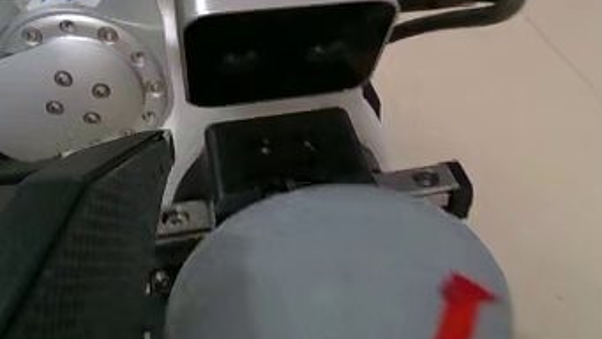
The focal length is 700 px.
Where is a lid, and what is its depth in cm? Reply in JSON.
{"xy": [331, 311], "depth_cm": 8.3}
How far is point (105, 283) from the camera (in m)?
0.08
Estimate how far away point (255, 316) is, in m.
0.08
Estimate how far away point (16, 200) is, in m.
0.07
